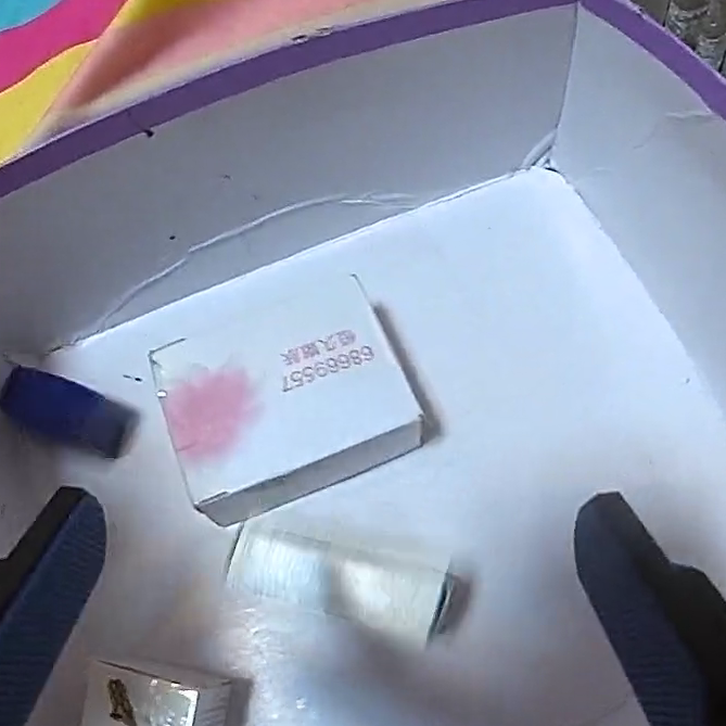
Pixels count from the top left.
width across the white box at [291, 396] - 8.8 cm
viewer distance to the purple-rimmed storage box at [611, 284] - 28.6 cm
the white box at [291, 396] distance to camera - 23.9 cm
